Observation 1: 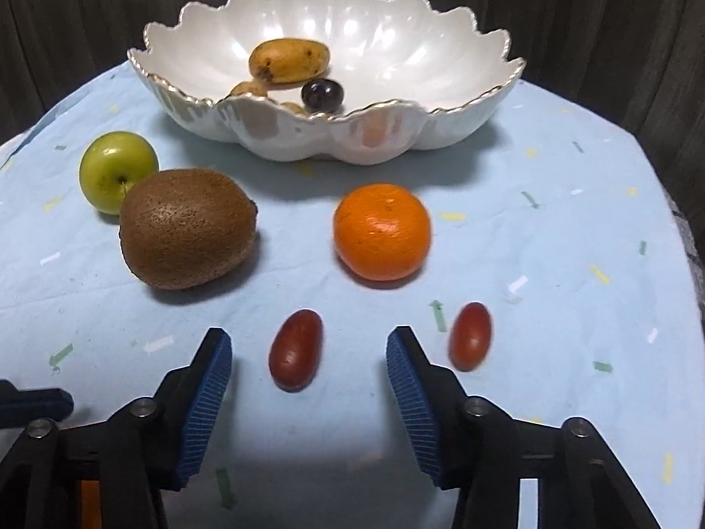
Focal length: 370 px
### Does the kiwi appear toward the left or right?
left

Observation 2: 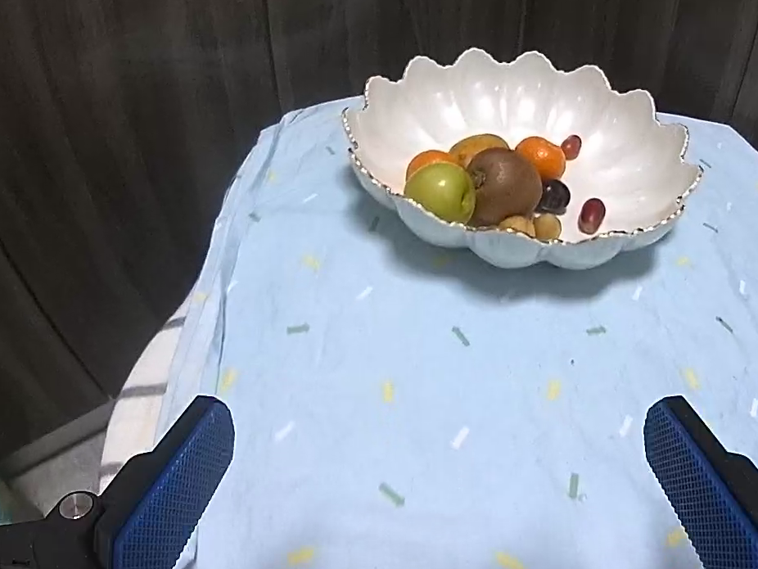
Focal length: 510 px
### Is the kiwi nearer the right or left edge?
right

